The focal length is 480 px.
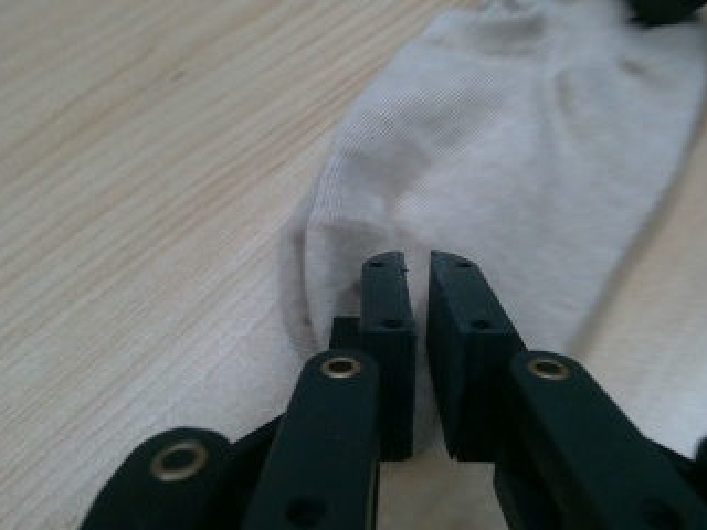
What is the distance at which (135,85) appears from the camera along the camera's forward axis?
0.585ft

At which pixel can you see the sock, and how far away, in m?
[520,142], 0.137 m

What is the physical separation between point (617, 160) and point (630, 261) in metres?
0.03

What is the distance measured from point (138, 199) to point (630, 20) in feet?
0.58

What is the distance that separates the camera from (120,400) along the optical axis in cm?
12.3

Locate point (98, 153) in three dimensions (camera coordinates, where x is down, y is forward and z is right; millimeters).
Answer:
(-38, 164, -86)

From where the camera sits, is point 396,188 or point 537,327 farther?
point 396,188

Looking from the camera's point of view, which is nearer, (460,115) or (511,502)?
(511,502)

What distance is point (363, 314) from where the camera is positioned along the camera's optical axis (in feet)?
0.26

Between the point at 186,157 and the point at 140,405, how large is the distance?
0.08m

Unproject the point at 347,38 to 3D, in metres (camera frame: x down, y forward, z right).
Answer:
(-0.086, 0.181, -0.002)

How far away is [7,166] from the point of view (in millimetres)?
164

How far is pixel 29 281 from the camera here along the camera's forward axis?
0.14 meters

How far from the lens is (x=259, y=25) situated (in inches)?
7.43

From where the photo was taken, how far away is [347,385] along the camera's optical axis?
6.7cm

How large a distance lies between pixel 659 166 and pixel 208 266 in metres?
0.13

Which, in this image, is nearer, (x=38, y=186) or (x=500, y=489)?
(x=500, y=489)

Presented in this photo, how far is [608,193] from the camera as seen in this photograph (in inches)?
4.90
